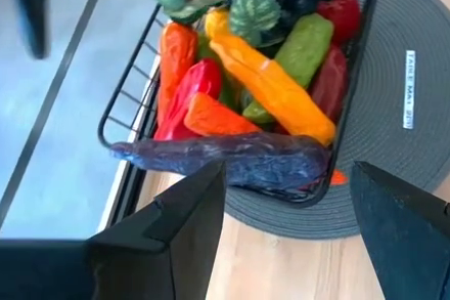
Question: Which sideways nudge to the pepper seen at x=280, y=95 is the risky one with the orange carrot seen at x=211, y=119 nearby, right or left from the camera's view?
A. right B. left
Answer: B. left

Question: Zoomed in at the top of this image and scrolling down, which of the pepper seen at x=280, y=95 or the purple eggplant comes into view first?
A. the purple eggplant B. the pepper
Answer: B. the pepper

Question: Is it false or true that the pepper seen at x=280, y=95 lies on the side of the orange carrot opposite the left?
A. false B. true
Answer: B. true

